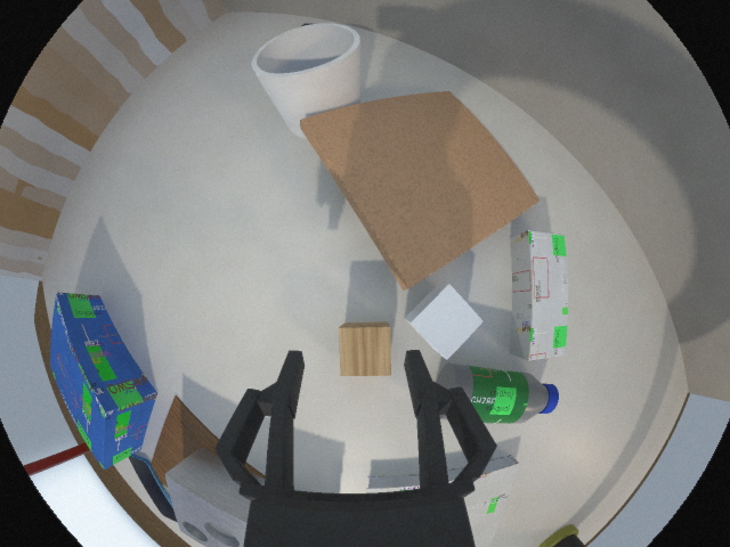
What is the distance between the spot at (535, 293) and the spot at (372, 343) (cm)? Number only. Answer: 14
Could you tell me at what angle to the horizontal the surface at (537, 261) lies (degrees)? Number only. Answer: 1
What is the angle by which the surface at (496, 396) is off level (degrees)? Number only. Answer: 19
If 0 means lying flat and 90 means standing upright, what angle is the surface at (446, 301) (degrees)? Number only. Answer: 0
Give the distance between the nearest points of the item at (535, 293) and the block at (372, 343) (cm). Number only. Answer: 12
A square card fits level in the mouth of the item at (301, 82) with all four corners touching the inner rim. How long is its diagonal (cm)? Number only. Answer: 9
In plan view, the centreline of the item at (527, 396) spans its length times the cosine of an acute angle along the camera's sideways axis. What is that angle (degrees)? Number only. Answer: 13
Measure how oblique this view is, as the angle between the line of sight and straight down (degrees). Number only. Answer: 7
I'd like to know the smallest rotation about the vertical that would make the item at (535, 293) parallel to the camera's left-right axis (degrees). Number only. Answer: 88
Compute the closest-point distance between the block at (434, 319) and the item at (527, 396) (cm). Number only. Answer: 1
